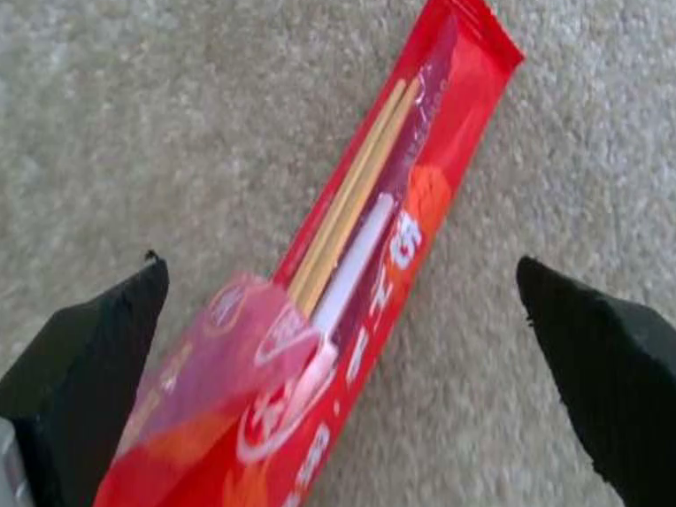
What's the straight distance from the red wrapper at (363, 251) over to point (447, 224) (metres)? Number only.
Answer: 0.050
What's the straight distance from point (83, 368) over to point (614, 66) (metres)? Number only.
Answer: 0.227
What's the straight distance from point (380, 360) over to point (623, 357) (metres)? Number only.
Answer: 0.084
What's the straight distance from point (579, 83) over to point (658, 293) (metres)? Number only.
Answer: 0.074
